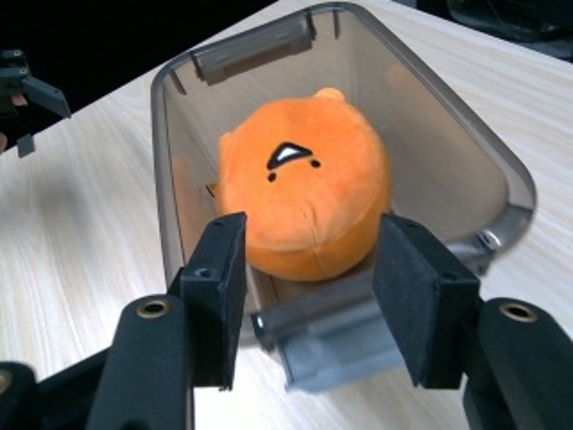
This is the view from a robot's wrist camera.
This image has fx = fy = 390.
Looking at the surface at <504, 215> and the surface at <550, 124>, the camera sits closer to the surface at <504, 215>.
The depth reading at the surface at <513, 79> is 391 millimeters.
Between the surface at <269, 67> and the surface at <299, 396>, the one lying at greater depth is the surface at <269, 67>.
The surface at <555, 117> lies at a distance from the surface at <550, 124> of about 11 millimeters.
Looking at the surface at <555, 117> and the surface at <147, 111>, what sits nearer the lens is the surface at <555, 117>.
